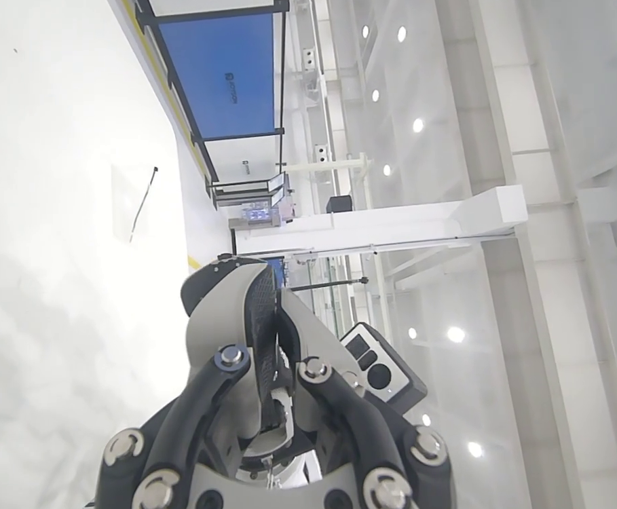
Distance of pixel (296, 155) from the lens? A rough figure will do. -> around 167 inches
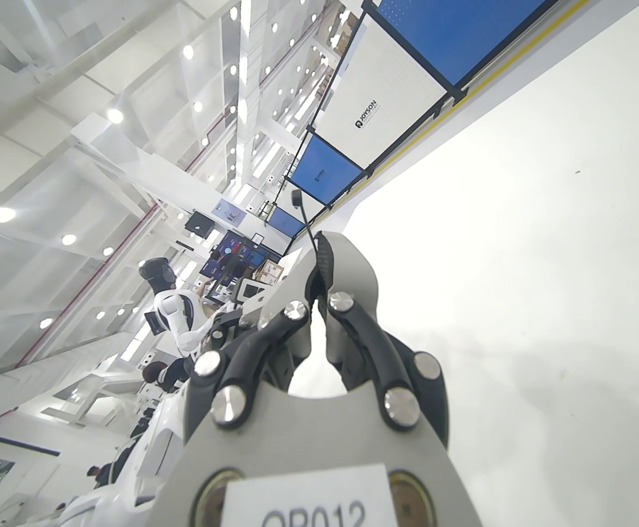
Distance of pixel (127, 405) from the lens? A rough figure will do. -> around 152 inches
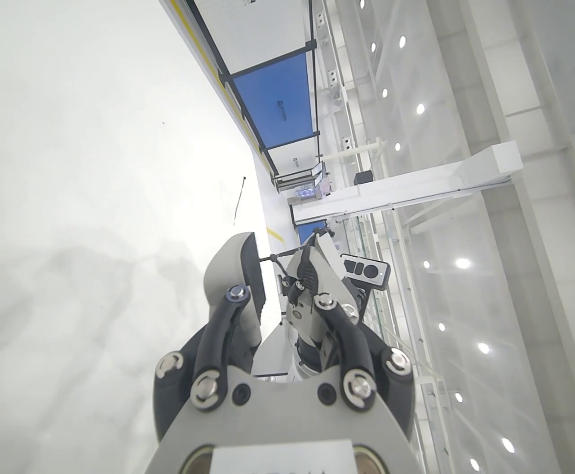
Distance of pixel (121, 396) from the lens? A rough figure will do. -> around 6 inches
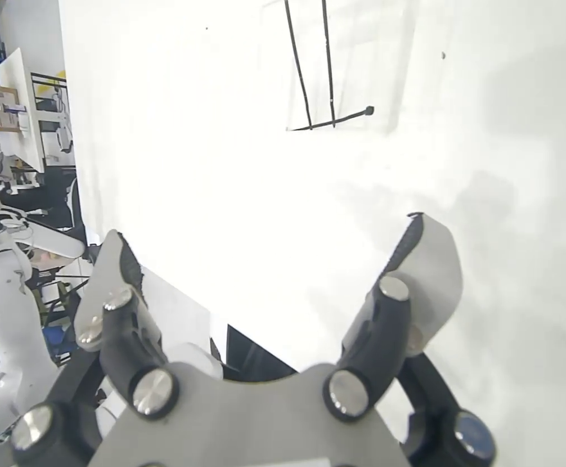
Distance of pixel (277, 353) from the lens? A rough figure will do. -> around 12 inches
